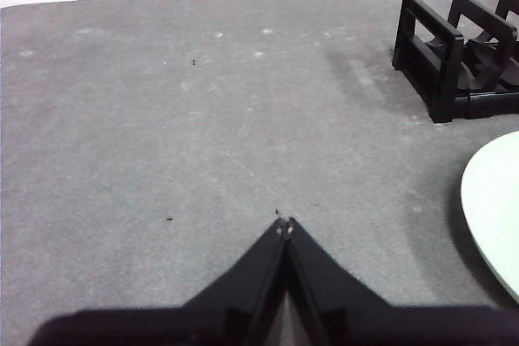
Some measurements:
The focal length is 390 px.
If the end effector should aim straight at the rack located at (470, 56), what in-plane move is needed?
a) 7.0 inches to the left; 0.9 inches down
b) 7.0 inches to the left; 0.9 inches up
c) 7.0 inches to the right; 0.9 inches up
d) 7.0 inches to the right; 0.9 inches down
c
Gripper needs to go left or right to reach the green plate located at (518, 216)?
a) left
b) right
b
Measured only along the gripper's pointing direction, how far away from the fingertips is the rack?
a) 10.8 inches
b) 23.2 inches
a
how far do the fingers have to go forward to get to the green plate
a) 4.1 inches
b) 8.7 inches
a
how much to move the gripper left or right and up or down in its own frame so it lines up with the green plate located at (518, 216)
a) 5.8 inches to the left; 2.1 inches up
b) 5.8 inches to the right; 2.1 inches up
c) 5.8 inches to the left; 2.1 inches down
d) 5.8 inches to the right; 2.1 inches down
d
